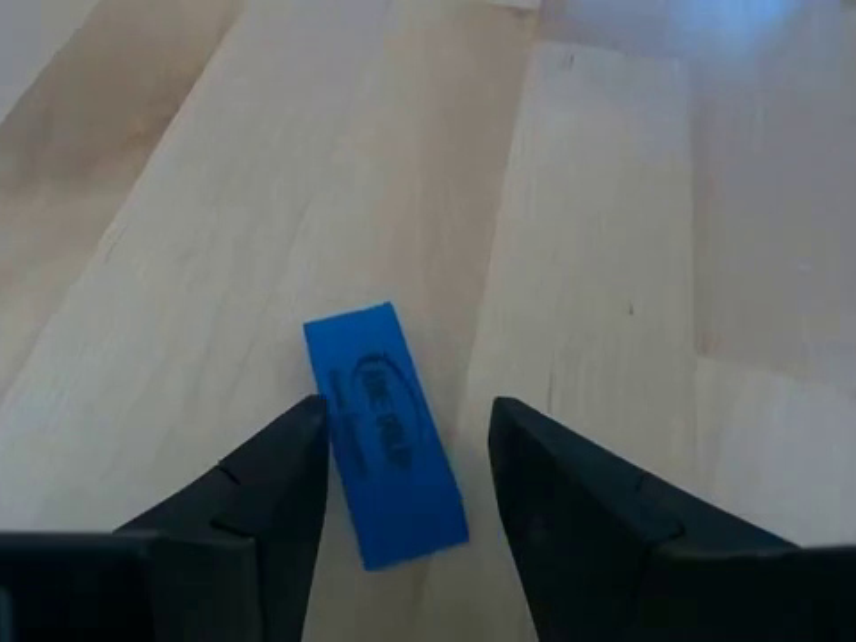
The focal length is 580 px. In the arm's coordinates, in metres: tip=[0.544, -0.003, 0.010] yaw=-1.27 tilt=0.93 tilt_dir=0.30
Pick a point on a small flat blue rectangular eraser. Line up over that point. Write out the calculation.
Small flat blue rectangular eraser: pixel (384, 437)
Spot straight below the gripper: (412, 433)
Error right in the image ≈ -0.005 m
Error up in the image ≈ 0.000 m
Image right, in the arm's axes = (cos(yaw), sin(yaw)) = (cos(-1.27), sin(-1.27)) = (0.296, -0.955)
Image up, in the arm's axes = (-sin(yaw), cos(yaw)) = (0.955, 0.296)
Move = error right · image right + error up · image up = -0.005 · (0.296, -0.955) + 0.000 · (0.955, 0.296) = (-0.001, 0.005) m
Target = tip + move = (0.544, -0.003) + (-0.001, 0.005) = (0.543, 0.002) m
Length of the move = √((-0.001)² + 0.005²) = 0.005 m
Lined up before moving (within 0.02 m)? 0.005 < 0.02, so yes
